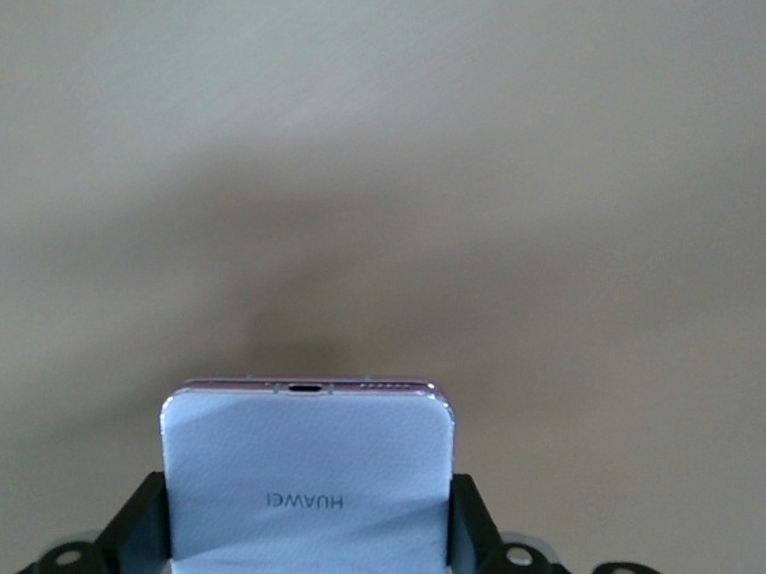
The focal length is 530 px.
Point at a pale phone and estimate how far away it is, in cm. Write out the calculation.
Location: (309, 484)
Endpoints: (168, 495), (448, 495)
Apparent size = 448 - 168 = 280 px
Physical size ≈ 7.1 cm
Depth = focal length · physical size / apparent size = 530 · 7.1 / 280 = 13.4 cm
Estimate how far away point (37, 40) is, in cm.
17.9
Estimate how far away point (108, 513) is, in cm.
23.8
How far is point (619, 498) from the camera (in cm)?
27.6
